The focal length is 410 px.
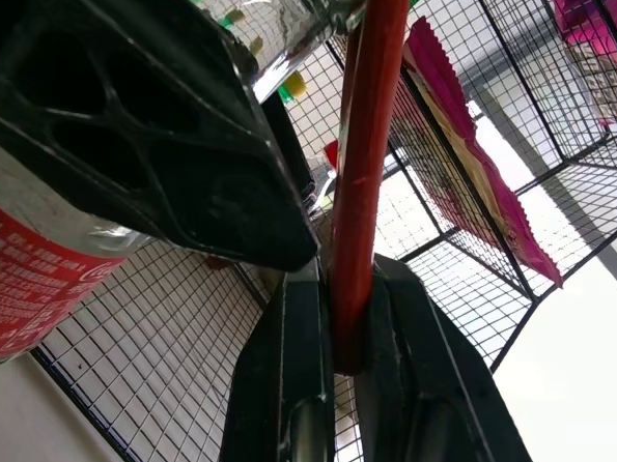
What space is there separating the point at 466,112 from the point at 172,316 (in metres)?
0.211

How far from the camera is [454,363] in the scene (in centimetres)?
6.1

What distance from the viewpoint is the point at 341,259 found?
0.216 ft

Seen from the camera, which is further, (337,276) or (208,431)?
(208,431)

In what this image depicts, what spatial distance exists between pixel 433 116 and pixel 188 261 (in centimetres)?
21.1

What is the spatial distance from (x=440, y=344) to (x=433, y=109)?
0.182 meters

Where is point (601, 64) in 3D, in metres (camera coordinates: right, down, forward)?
(0.216, -0.122, 0.301)

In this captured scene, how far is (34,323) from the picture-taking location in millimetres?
82

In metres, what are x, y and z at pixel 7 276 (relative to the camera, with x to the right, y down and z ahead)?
(-0.053, 0.008, 0.069)

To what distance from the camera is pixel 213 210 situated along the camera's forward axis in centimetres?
5.5

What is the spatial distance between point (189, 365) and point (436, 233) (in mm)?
328

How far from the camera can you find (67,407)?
0.536 ft

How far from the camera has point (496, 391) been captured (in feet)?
0.195

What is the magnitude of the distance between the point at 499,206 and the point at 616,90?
0.581 feet

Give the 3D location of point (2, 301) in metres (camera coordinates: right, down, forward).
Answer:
(-0.056, 0.013, 0.073)

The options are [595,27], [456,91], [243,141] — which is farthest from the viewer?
[595,27]

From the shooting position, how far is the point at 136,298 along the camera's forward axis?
23.9cm

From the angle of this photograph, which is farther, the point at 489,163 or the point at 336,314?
the point at 489,163

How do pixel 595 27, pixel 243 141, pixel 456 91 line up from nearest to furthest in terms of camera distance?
pixel 243 141 < pixel 456 91 < pixel 595 27

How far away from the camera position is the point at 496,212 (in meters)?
0.228

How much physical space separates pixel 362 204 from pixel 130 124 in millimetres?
34

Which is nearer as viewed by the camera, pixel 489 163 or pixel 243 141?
pixel 243 141

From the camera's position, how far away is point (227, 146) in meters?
0.051
